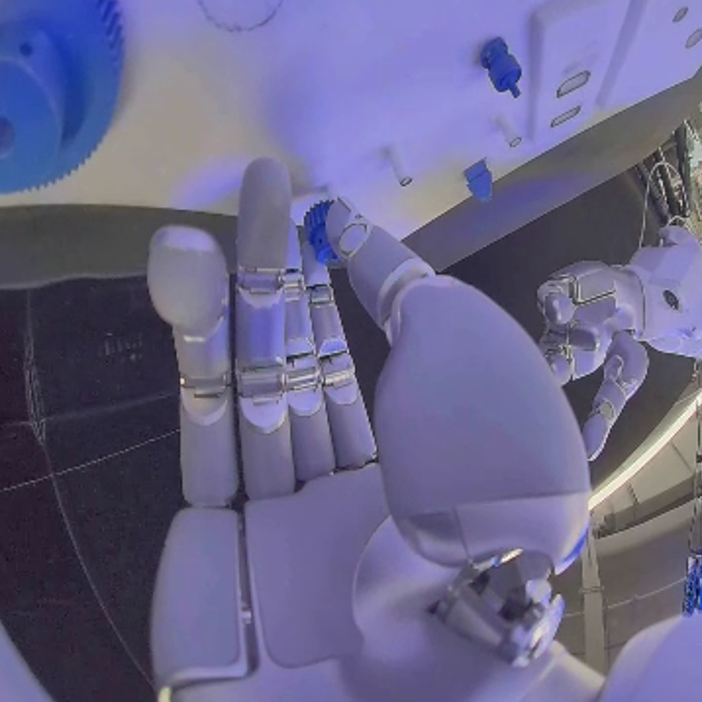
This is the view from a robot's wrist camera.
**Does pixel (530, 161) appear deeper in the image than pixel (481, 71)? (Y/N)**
Y

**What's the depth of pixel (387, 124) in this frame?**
11.2 centimetres

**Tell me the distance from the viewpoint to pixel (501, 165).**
19.3 centimetres

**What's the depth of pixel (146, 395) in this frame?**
54.8 centimetres

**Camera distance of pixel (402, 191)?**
18.9 centimetres

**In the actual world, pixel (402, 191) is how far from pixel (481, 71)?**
10.4 centimetres

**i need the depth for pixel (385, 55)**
7.3 centimetres

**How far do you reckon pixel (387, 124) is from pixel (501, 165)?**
15.1 centimetres

